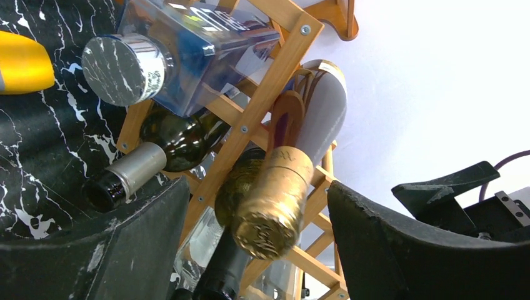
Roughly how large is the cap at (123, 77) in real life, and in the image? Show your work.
Actual size ≈ 3.2 cm
Endpoints: (122, 35), (125, 105)
Size in the image = √((125 - 122)² + (105 - 35)²) = 70 px
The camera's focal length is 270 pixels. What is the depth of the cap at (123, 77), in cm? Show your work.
Distance = focal length × actual size / size in the image = 270 × 3.2 / 70 = 12.3 cm
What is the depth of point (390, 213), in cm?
9.4
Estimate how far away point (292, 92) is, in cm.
22.7
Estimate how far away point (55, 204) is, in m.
0.233
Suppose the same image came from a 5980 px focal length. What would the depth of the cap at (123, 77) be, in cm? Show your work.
Distance = focal length × actual size / size in the image = 5980 × 3.2 / 70 = 273.4 cm
